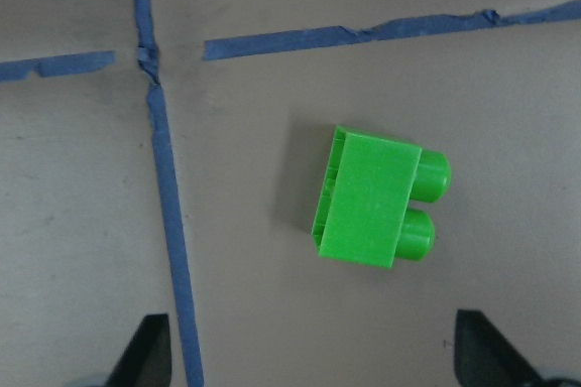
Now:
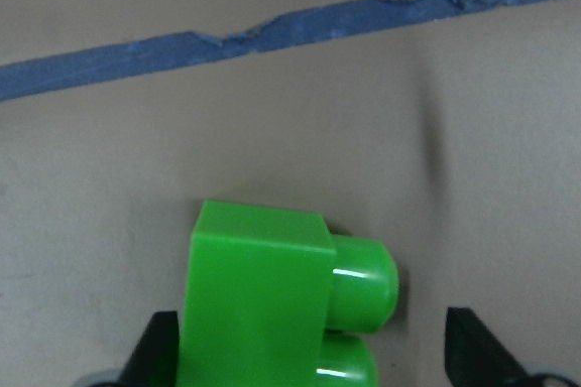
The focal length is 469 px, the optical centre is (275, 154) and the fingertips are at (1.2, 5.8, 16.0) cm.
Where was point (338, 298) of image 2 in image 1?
[418, 179]
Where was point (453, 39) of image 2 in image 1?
[488, 41]
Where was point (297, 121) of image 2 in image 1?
[395, 82]
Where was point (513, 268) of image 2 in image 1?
[514, 180]
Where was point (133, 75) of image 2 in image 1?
[305, 48]
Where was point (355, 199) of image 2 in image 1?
[425, 130]
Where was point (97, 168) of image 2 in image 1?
[278, 100]
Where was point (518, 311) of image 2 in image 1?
[516, 208]
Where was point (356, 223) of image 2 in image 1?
[424, 145]
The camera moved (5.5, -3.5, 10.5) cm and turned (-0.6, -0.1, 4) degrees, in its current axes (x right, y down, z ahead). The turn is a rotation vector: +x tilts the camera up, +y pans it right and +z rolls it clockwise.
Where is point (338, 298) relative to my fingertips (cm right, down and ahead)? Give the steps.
In image 1: (418, 179)
Lens distortion: small
Without the rotation = (418, 179) rotated by (0.6, 0.1, -4) degrees = (420, 164)
Parallax in y = 164 - 298 = -134 px
Pixels from centre = 164 - 154 = 10 px
Depth = (focal length · move down - pixels from centre · move ahead) / parallax = (469 · (-3.5) - 10 · 10.5) / (-134) = (-1641.5 - 105) / (-134) = -1746.5 / (-134) = 13.0 cm
Right of the camera = (x - centre x) · depth / focal length = (338 - 275) · 13.0 / 469 = 1.7 cm
Down from the camera = (y - centre y) · depth / focal length = (298 - 154) · 13.0 / 469 = 4.0 cm
From the fingertips = (right, down, depth) - fingertips = (1.7, 4.0, 13.0) - (1.2, 5.8, 16.0) = (0.5, -1.8, -3.0) cm
Between the fingers? no
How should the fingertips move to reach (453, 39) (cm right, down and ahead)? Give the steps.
In image 1: (488, 41)
Lens distortion: small
Without the rotation = (488, 41) rotated by (0.6, 0.1, -4) degrees = (481, 21)
Parallax in x = 481 - 453 = 28 px
Pixels from centre = 481 - 275 = 206 px
Depth = (focal length · move right - pixels from centre · move ahead) / parallax = (469 · 5.5 - 206 · 10.5) / 28 = (2579.5 - 2163) / 28 = 416.5 / 28 = 14.9 cm
Right of the camera = (x - centre x) · depth / focal length = (453 - 275) · 14.9 / 469 = 5.7 cm
Down from the camera = (y - centre y) · depth / focal length = (39 - 154) · 14.9 / 469 = -3.7 cm
From the fingertips = (right, down, depth) - fingertips = (5.7, -3.7, 14.9) - (1.2, 5.8, 16.0) = (4.5, -9.5, -1.1) cm
Between the fingers? no
